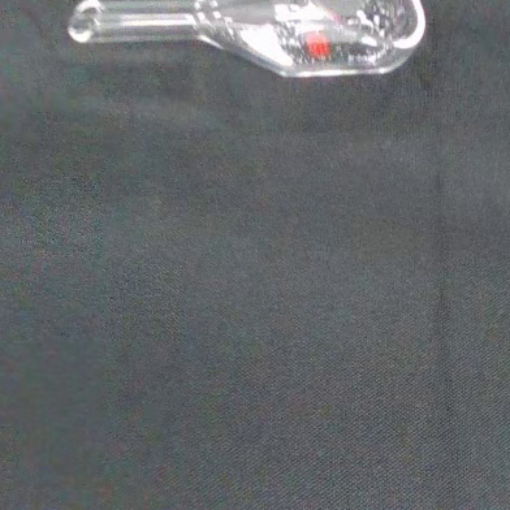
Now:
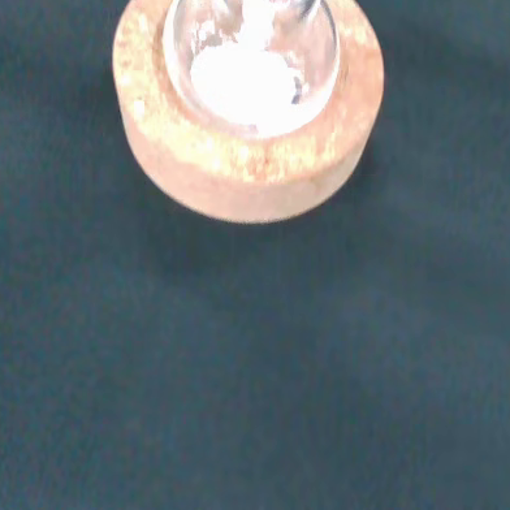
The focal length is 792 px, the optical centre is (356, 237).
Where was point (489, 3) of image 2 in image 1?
out of view
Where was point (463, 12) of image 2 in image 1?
out of view
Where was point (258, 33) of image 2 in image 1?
out of view
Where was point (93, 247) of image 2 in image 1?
out of view
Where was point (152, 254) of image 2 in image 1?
out of view
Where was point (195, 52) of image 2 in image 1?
out of view
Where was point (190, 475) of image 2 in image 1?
out of view
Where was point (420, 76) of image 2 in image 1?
out of view
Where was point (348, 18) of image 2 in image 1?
out of view
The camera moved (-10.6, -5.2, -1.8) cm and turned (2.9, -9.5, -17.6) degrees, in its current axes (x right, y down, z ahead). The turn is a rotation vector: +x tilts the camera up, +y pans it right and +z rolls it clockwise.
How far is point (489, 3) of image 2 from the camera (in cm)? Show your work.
Same point in image 1: out of view, so can't triangulate
Depth by eye ≈ 29.6 cm
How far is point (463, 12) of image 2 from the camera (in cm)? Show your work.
Same point in image 1: out of view, so can't triangulate
Depth by eye ≈ 29.2 cm
